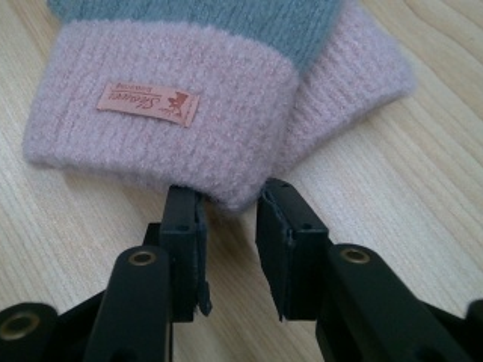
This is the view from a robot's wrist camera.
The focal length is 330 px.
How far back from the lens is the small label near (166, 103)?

4.2 inches

